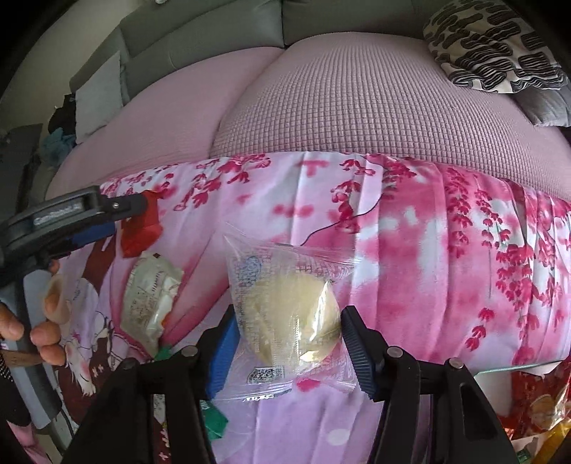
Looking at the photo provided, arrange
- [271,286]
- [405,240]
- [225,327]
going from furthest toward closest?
[405,240]
[271,286]
[225,327]

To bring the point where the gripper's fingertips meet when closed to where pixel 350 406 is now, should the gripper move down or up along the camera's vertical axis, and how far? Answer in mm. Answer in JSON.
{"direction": "down", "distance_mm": 60}

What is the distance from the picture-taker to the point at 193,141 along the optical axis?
0.969 ft

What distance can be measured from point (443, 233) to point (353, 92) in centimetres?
20.0

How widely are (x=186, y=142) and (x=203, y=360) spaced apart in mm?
339

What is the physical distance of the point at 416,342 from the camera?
11.3 cm

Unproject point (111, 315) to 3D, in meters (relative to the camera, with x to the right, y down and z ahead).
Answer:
(-0.190, 0.068, 0.169)

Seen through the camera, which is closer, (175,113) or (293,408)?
(293,408)

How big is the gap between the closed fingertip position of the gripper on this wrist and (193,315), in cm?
8.2

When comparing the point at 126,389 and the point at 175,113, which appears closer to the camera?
the point at 126,389

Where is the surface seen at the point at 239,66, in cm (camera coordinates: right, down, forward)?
(-12.7, -46.9, 39.8)

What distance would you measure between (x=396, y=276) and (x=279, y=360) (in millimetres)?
90

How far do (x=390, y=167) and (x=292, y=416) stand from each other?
0.677ft

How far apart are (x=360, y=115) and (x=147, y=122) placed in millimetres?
463

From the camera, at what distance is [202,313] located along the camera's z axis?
0.155 metres

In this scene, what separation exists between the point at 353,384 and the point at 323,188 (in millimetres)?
146

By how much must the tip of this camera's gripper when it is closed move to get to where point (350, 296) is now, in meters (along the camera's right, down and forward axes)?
(0.038, -0.008, 0.005)

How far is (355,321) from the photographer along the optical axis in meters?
0.097

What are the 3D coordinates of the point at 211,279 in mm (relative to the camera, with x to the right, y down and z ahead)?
(-61, 22, 163)

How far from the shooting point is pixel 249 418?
4.61 inches

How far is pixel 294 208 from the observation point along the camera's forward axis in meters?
0.169

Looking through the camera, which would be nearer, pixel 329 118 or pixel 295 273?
pixel 295 273

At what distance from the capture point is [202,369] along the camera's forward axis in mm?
67

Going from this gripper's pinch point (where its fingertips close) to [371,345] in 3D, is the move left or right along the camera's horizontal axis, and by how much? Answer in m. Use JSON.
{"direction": "right", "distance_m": 0.032}

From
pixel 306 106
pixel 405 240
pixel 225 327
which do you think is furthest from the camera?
pixel 306 106

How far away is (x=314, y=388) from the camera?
0.117 meters

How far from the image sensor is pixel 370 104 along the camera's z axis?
197 mm
